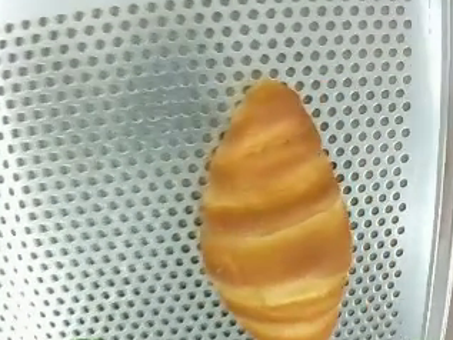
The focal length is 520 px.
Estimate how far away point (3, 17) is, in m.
0.204
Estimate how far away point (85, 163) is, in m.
0.235
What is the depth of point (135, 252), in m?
0.256
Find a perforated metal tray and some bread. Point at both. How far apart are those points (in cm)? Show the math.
Perforated metal tray: at (10, 140), depth ≈ 22.5 cm
Bread: at (275, 219), depth ≈ 21.6 cm
Difference in the image plane ≈ 12.8 cm
Depth difference = 22.5 − 21.6 = 0.9 cm
Straight-line distance = √(difference in the image plane² + depth difference²) = √(12.8² + 0.9²) = 12.8 cm
